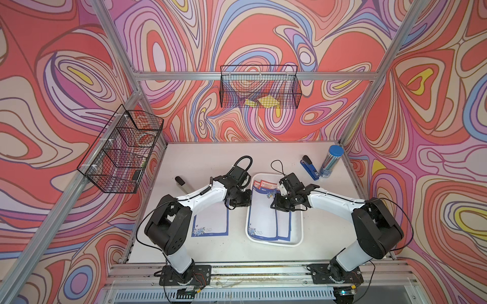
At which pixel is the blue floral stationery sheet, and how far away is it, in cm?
(209, 221), 89.6 cm
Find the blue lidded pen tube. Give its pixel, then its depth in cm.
(335, 151), 92.6 cm
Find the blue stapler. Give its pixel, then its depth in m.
(312, 170), 1.047 m
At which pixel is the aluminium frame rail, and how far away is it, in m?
(138, 75), 0.890 m
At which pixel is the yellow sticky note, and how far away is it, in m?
(267, 101), 0.926 m
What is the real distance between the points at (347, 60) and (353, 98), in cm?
22.4
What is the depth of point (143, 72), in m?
0.906
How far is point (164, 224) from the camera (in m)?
0.484
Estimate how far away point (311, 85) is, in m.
0.984
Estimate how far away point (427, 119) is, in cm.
68.2
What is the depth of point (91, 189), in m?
0.678
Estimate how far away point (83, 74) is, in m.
0.645
